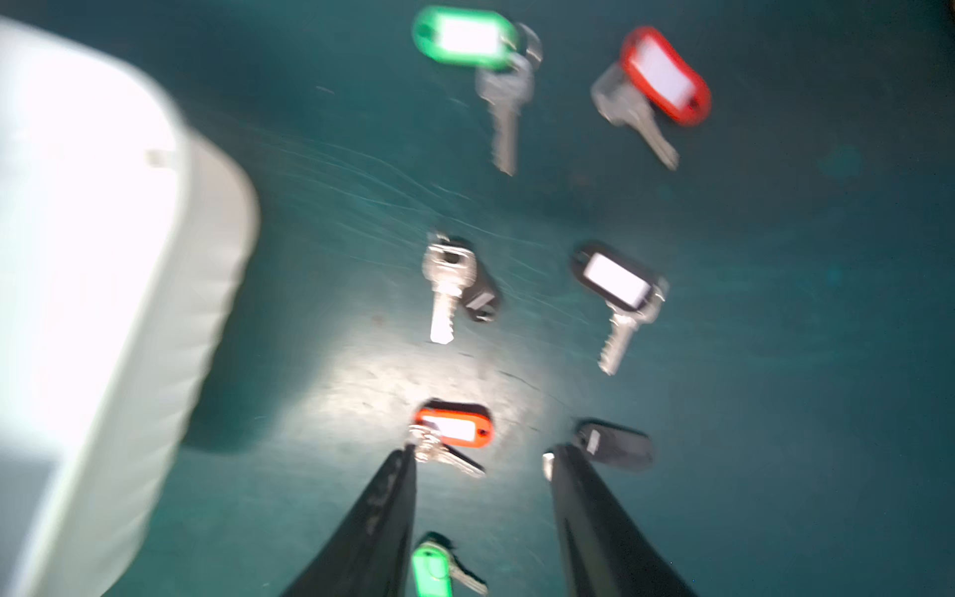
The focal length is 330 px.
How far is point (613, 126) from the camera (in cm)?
17.4
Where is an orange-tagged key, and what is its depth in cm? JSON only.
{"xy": [465, 430], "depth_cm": 19.9}
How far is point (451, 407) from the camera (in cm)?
20.2
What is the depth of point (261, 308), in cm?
19.8
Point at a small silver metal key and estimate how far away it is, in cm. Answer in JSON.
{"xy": [505, 90], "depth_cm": 17.2}
